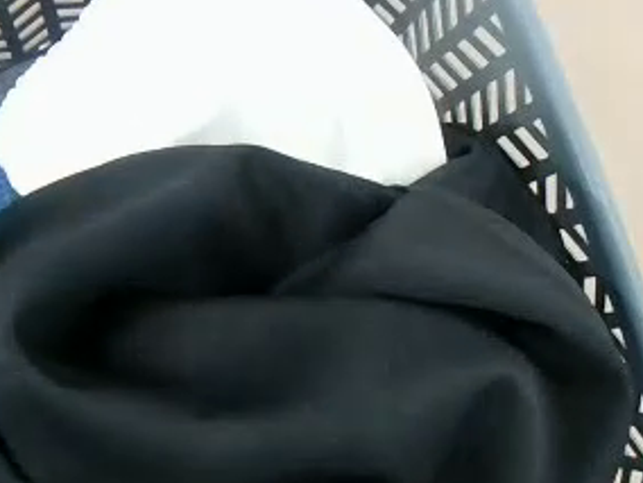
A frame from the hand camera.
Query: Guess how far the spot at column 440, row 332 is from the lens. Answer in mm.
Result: 169 millimetres
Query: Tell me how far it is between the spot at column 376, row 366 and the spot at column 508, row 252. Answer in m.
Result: 0.048 metres
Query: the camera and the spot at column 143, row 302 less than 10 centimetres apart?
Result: Nope
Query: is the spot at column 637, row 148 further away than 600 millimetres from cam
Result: Nope
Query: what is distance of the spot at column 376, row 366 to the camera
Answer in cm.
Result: 15.8 centimetres
